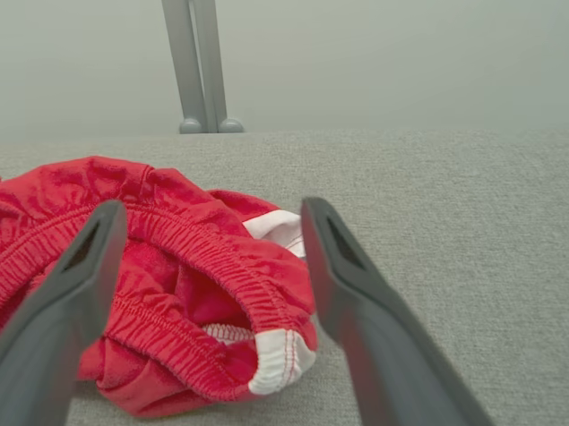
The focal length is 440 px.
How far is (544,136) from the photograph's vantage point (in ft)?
1.253

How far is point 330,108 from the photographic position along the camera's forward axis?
0.682 meters

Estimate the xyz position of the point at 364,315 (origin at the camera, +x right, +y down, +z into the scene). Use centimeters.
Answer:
(1.3, 1.7, 8.1)

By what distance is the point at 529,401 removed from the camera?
0.202 m

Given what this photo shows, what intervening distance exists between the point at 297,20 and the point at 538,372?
0.517 m

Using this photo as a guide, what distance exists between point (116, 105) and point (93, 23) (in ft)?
0.448

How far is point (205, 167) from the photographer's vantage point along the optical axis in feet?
1.150

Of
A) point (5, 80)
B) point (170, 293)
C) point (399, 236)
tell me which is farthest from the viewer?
point (5, 80)

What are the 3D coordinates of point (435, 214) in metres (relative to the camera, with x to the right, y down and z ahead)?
(0.091, 0.000, 0.298)

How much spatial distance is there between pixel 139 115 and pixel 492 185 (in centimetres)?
55.8

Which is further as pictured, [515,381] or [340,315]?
[515,381]

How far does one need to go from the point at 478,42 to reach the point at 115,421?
2.041 feet

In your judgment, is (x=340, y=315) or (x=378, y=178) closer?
(x=340, y=315)

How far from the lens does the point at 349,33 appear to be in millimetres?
611

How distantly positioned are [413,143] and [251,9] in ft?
1.134

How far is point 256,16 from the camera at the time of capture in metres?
0.600

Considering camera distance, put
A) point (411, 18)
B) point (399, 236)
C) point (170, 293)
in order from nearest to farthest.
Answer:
point (170, 293), point (399, 236), point (411, 18)

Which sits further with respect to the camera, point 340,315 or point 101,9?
point 101,9

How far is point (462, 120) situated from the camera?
0.684 m

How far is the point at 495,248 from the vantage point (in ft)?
0.894

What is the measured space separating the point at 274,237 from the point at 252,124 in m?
0.492

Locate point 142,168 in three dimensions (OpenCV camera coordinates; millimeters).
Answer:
(-66, -21, 200)

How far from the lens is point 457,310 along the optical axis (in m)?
0.237
